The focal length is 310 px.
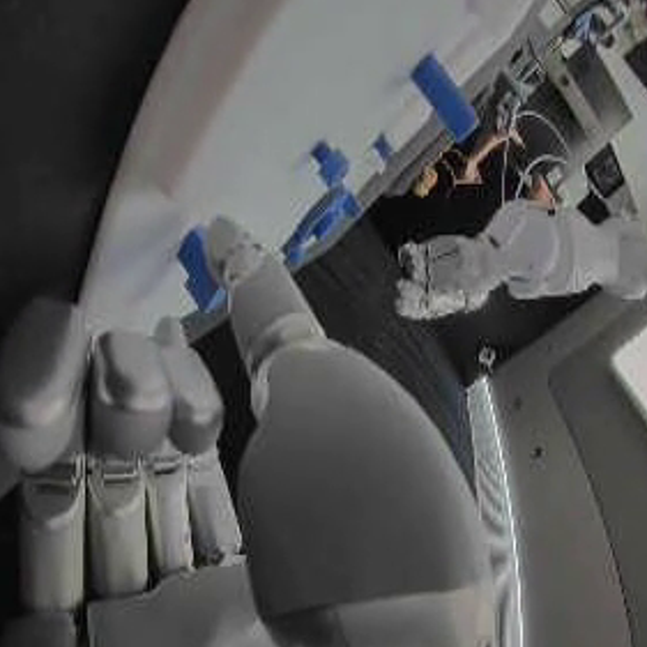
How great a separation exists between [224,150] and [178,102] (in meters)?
0.018

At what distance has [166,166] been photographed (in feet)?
0.235

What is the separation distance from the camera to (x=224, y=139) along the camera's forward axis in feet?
0.248

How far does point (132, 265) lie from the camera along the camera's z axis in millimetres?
110

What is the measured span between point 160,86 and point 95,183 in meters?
0.030

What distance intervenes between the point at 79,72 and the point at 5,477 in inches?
8.50

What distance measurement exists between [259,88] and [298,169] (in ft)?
0.263

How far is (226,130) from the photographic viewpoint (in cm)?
7.3

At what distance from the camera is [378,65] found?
0.377 feet

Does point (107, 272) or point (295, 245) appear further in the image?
point (295, 245)

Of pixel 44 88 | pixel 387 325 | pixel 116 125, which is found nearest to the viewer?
pixel 44 88

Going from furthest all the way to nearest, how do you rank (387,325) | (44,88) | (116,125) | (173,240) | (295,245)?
(387,325)
(295,245)
(173,240)
(116,125)
(44,88)

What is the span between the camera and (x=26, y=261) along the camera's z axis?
0.200 ft

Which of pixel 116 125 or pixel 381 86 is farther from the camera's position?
pixel 381 86

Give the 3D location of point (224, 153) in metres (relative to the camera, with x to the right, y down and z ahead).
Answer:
(-0.026, -0.040, 0.082)

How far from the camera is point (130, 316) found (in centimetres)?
14.1

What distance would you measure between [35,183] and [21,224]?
1.1 centimetres

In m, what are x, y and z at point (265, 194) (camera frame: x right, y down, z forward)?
(-0.025, -0.049, 0.142)

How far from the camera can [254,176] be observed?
11.3cm

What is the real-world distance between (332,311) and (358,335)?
0.185 metres

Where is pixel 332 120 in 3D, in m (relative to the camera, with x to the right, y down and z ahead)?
(0.007, -0.071, 0.130)

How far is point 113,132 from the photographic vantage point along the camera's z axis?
65 mm

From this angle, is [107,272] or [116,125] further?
[107,272]
